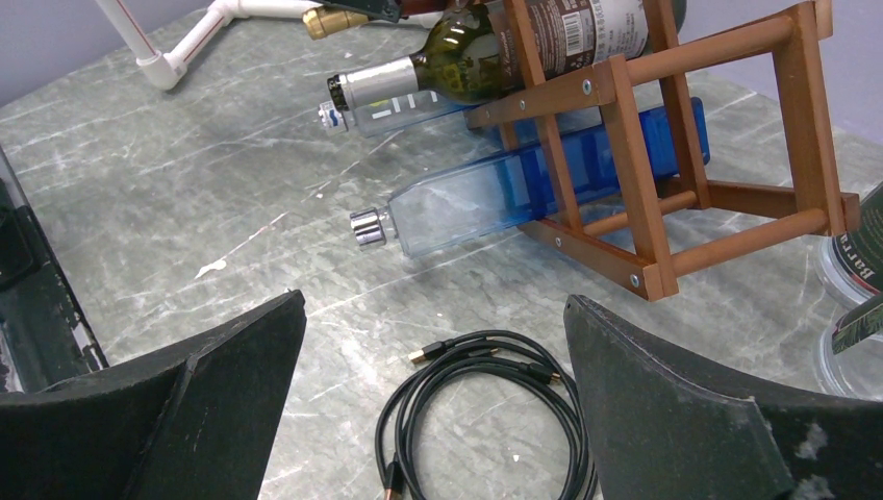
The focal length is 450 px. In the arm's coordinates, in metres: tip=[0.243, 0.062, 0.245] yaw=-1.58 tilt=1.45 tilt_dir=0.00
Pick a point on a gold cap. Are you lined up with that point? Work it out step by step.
Gold cap: pixel (326, 21)
Spot straight below the gripper: (472, 442)
Gap right in the image ≈ -0.130 m
Gap up in the image ≈ 0.374 m
Image right, in the arm's axes = (cos(yaw), sin(yaw)) = (cos(-1.58), sin(-1.58)) = (-0.009, -1.000)
Image up, in the arm's axes = (-sin(yaw), cos(yaw)) = (1.000, -0.009)
Move = gap right * image right + gap up * image up = -0.130 * (-0.009, -1.000) + 0.374 * (1.000, -0.009) = (0.375, 0.127) m
New position = tip + move = (0.243, 0.062) + (0.375, 0.127) = (0.618, 0.189) m
Length of the move = sqrt(0.375^2 + 0.127^2) = 0.396 m
Lined up (within 0.02 m)? 0.396 >= 0.02, so no
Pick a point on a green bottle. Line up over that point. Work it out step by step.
Green bottle: pixel (464, 65)
Spot straight below the gripper: (472, 442)
Gap right in the image ≈ 0.009 m
Gap up in the image ≈ 0.244 m
Image right, in the arm's axes = (cos(yaw), sin(yaw)) = (cos(-1.58), sin(-1.58)) = (-0.009, -1.000)
Image up, in the arm's axes = (-sin(yaw), cos(yaw)) = (1.000, -0.009)
Move = gap right * image right + gap up * image up = 0.009 * (-0.009, -1.000) + 0.244 * (1.000, -0.009) = (0.244, -0.011) m
New position = tip + move = (0.243, 0.062) + (0.244, -0.011) = (0.487, 0.051) m
Length of the move = sqrt(0.244^2 + (-0.011)^2) = 0.244 m
Lined up to begin with (within 0.02 m)? 0.244 >= 0.02, so no
